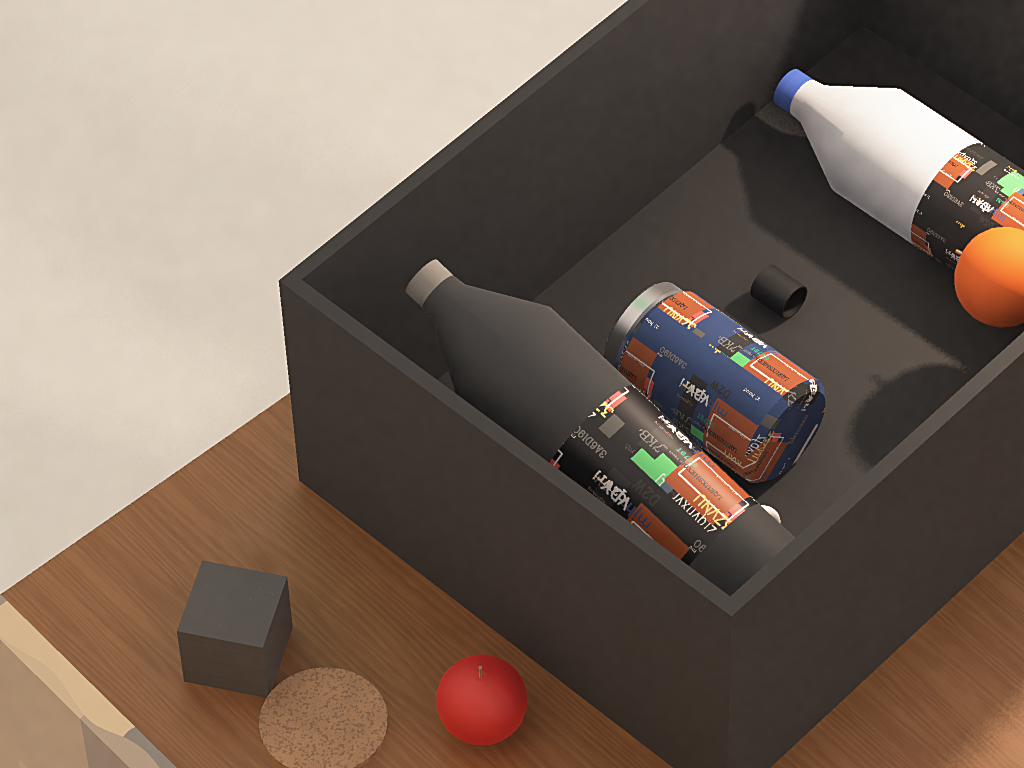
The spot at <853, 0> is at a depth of 3.3 m.
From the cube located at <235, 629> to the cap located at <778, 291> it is 0.5 m.
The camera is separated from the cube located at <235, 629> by 2.9 m.
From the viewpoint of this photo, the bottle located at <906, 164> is 3.2 m away.
